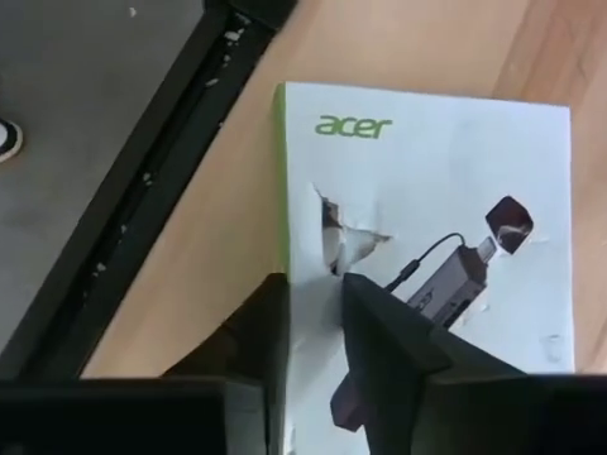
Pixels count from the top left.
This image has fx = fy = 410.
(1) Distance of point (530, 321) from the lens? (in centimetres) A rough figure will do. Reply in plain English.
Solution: In this image, the depth of point (530, 321) is roughly 11 centimetres.
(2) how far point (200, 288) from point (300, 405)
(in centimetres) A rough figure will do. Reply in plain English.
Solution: The vector from point (200, 288) to point (300, 405) has a length of 4 centimetres.
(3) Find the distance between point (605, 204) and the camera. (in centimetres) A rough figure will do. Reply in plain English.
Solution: From the viewpoint of this photo, point (605, 204) is 11 centimetres away.
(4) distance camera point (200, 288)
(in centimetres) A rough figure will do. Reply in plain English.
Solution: Point (200, 288) has a depth from the camera of 9 centimetres.
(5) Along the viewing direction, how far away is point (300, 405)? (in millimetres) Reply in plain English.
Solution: Looking through the camera, point (300, 405) is about 98 millimetres away.
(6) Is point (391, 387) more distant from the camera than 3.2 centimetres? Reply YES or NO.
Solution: YES
